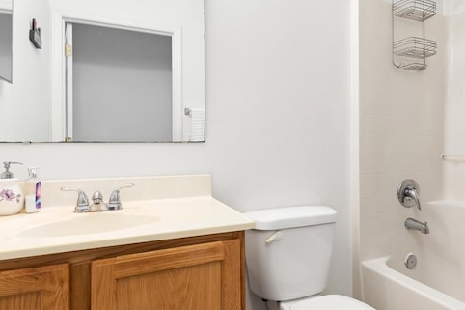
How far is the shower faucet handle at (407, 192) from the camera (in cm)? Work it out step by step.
Endpoints: (408, 178), (408, 208)
Real span ≈ 16.6 cm
Span in pixels = 208 − 178 = 30 px
Focal length ≈ 340 px
Depth = focal length × real span ÷ span in pixels = 340 × 16.6 ÷ 30 = 188.1 cm
